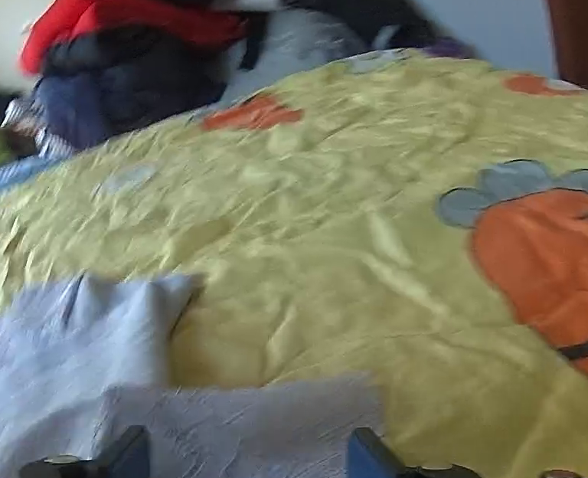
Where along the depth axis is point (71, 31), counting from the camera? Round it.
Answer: 1.4 metres
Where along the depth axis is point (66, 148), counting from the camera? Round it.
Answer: 1.4 metres
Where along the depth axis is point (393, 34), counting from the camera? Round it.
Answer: 1.6 metres
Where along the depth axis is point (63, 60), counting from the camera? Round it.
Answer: 1.4 metres
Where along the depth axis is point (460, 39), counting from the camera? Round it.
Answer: 1.8 metres
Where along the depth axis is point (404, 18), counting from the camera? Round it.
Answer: 1.7 metres
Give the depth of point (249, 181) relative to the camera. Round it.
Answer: 0.4 metres
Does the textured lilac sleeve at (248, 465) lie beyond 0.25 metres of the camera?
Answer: no
